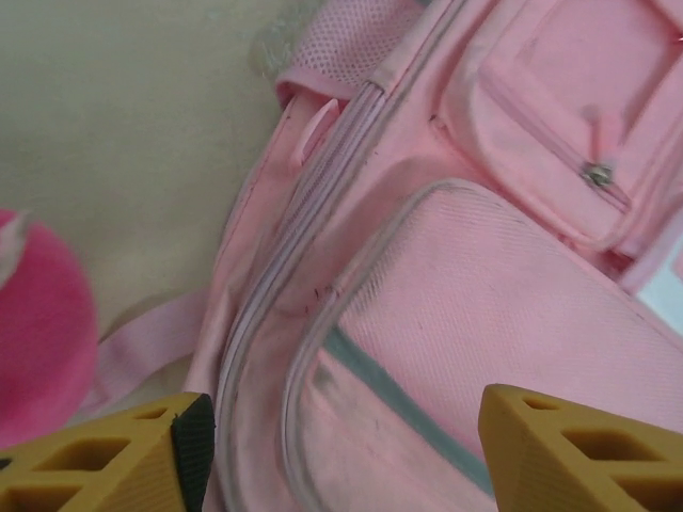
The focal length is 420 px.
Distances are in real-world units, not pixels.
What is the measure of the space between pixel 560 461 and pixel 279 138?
0.17 meters

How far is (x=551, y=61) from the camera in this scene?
0.636ft

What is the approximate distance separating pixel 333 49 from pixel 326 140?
0.173 feet

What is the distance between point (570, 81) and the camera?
0.20m

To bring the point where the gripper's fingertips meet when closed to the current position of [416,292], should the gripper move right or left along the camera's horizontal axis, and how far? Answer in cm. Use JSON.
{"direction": "right", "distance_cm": 3.0}

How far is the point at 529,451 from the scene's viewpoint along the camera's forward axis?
6.9cm

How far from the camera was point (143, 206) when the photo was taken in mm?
196

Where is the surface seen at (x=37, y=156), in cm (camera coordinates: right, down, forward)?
(-13.7, -4.4, 18.8)

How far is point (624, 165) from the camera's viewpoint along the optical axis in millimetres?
197

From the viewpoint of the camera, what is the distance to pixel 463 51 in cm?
18.2

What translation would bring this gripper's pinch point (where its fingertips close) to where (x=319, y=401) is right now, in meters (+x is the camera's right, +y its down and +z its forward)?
(-0.007, 0.018, 0.054)

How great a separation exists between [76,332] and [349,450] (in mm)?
103

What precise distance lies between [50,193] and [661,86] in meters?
0.30

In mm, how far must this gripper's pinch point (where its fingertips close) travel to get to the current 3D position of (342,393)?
59

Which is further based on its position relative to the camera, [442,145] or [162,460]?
[442,145]

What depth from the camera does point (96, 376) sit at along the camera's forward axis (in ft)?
0.59

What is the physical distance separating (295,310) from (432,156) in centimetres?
8.6

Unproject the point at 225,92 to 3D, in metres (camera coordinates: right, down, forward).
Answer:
(-0.058, -0.084, 0.215)

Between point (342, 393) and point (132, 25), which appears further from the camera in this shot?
point (132, 25)

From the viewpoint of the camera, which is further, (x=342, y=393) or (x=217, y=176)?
(x=217, y=176)

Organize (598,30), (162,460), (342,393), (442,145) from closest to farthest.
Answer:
(162,460) → (342,393) → (442,145) → (598,30)

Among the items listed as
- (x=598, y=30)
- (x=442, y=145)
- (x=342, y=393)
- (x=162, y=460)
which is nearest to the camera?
(x=162, y=460)

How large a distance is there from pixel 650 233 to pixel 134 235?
242mm

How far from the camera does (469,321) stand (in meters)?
0.17

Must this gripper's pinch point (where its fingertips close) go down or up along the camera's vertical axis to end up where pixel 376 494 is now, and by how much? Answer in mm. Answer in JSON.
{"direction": "down", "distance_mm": 51}

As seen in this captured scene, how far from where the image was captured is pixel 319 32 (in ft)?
0.62

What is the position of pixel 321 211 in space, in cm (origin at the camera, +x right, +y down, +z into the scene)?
(-0.6, -1.6, 16.1)
